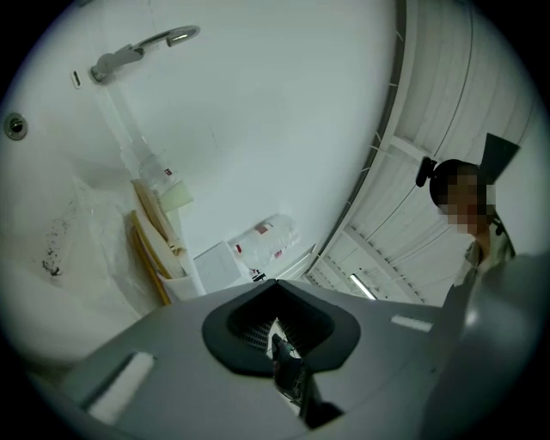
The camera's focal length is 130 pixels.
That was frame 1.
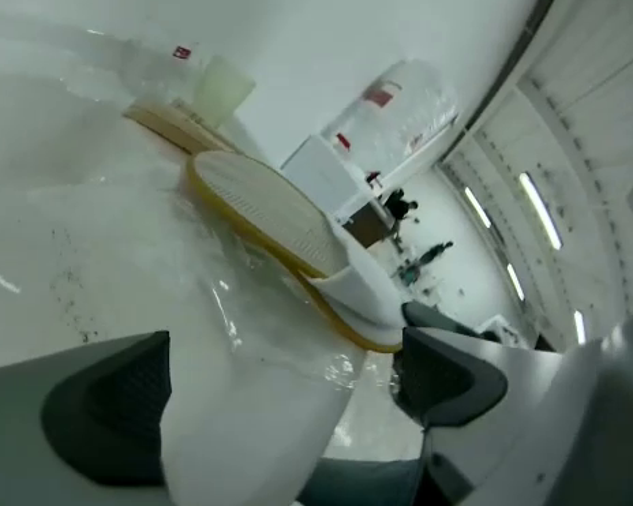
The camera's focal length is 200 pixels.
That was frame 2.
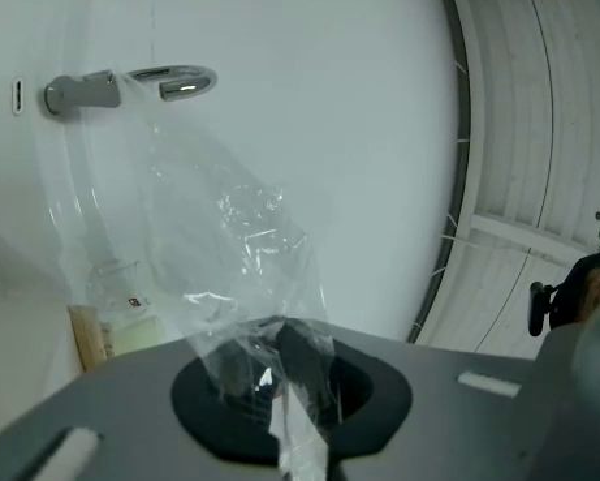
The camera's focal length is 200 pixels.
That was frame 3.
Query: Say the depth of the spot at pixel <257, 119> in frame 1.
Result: 438 mm
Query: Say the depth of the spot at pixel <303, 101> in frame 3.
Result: 410 mm
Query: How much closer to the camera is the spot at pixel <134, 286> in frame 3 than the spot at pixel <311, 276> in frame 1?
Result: 5101 mm
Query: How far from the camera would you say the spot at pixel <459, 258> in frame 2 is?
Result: 4011 mm
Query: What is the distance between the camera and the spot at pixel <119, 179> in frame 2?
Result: 126 mm
